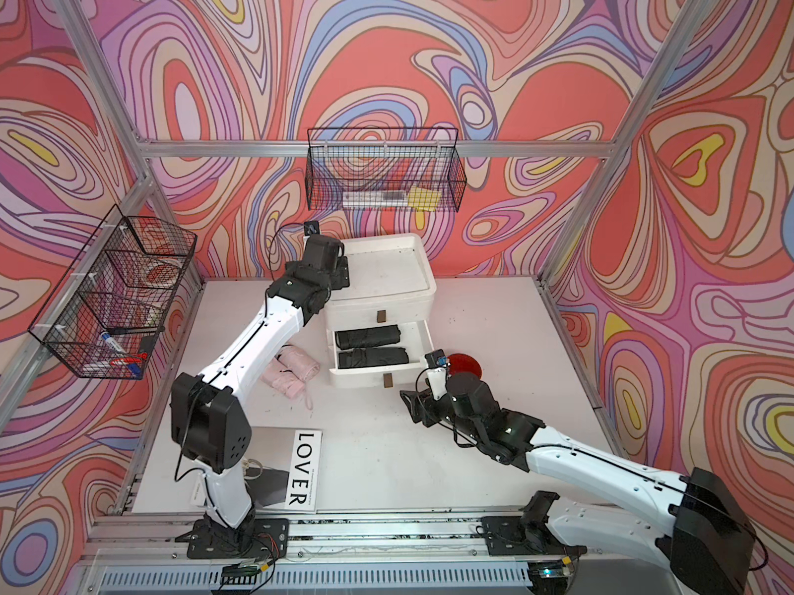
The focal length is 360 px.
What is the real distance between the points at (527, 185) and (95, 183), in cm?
107.0
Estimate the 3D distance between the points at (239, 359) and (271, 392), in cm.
46.9
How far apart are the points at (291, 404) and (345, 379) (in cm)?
17.9
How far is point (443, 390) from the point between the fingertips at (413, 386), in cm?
10.4
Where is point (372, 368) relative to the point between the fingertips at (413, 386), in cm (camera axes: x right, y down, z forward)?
-9.0, -3.7, 3.7
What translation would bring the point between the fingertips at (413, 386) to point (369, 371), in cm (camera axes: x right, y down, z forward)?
-9.8, -3.1, 2.9
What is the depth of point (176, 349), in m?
1.108
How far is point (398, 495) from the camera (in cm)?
80.1
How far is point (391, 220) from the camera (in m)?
1.108
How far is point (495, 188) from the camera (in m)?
1.024
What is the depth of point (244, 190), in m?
1.022
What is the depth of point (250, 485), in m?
0.781
